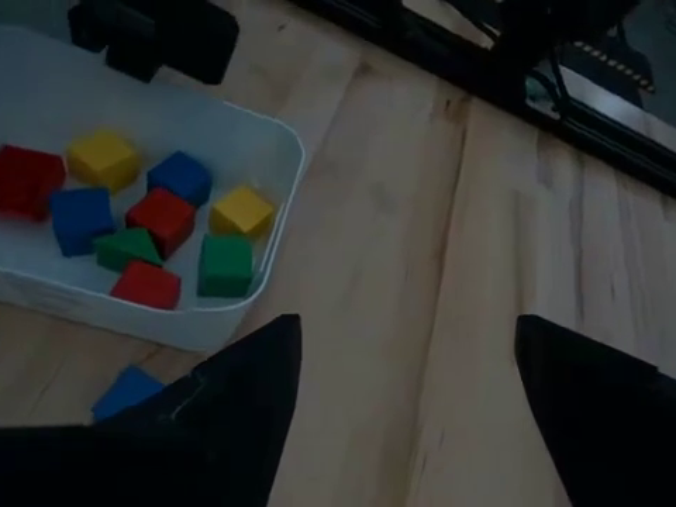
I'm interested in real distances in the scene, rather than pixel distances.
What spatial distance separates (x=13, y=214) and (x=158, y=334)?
0.114 metres

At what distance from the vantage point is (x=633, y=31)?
10.926 ft

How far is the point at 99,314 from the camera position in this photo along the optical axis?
0.262 m

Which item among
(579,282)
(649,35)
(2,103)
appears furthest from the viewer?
(649,35)

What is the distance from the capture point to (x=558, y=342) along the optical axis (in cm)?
8.6

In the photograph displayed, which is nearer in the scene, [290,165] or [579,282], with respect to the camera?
[290,165]

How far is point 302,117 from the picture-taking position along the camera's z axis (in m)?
0.432

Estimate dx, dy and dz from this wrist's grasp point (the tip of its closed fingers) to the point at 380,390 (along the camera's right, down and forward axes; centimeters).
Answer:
(1.2, 7.6, 20.6)

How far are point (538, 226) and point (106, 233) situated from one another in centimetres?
38.6

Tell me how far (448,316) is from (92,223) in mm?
259

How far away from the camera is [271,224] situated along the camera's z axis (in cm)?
32.0

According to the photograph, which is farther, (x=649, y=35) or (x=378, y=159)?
(x=649, y=35)

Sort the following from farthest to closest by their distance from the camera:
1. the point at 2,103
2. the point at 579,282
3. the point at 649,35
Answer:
the point at 649,35
the point at 579,282
the point at 2,103

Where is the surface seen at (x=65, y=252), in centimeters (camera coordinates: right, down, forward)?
(-16.8, 0.0, 29.3)

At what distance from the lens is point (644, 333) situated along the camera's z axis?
1.391 feet

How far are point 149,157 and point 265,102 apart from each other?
13.2 centimetres

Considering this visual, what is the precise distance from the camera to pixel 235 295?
30.6 cm

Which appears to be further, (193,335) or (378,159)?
(378,159)

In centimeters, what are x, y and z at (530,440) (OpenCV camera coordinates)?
(14.2, 13.8, 32.8)

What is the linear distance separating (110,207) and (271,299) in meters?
0.117

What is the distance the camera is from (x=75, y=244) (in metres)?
0.289

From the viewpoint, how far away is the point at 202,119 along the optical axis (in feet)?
1.020

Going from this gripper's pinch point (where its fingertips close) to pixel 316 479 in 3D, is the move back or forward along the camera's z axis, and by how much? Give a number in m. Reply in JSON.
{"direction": "forward", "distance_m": 0.165}

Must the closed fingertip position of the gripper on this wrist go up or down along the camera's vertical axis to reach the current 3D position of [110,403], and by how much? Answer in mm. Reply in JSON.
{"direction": "down", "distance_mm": 60}

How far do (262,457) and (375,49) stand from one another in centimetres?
52.6

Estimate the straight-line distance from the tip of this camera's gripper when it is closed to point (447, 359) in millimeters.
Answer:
251

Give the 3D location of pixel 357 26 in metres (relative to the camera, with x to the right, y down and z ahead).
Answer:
(0.023, -0.262, 0.527)
